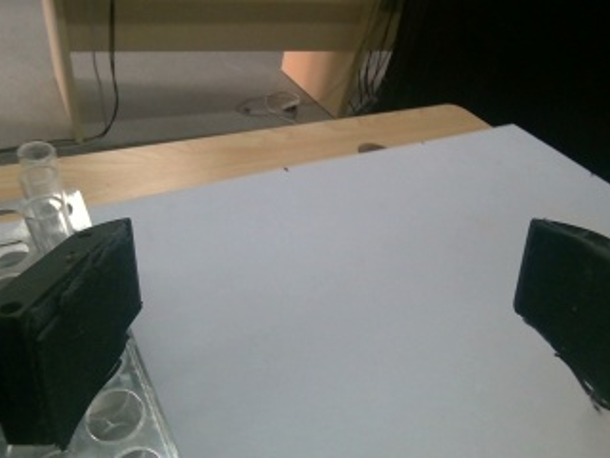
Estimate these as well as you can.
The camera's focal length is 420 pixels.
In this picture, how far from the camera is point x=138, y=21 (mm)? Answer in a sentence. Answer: Point x=138, y=21 has a depth from the camera of 1317mm.
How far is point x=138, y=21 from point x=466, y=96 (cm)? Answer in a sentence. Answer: distance from point x=138, y=21 to point x=466, y=96 is roughly 111.0cm
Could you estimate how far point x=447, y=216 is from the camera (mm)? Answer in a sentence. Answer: Measured from the camera, point x=447, y=216 is 412mm away.
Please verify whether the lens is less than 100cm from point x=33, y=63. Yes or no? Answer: no
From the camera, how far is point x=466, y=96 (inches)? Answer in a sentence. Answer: The depth of point x=466, y=96 is 55.4in.
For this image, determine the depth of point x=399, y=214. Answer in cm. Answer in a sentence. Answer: Point x=399, y=214 lies at roughly 39.7cm from the camera.
